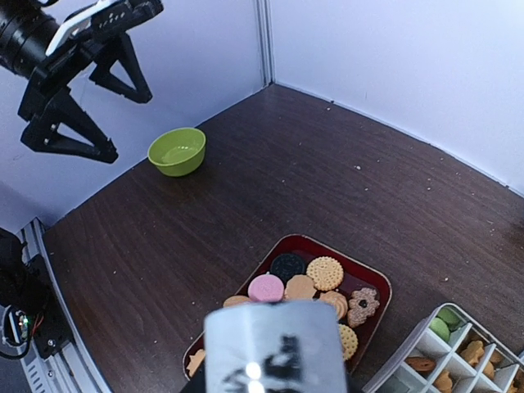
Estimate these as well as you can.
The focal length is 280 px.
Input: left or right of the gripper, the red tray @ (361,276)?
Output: right
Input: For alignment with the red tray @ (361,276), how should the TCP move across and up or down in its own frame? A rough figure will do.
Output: 12 cm to the right, 15 cm down
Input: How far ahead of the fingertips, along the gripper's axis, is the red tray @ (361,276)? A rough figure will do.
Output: 21 cm
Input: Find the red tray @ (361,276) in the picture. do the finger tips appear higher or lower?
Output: lower
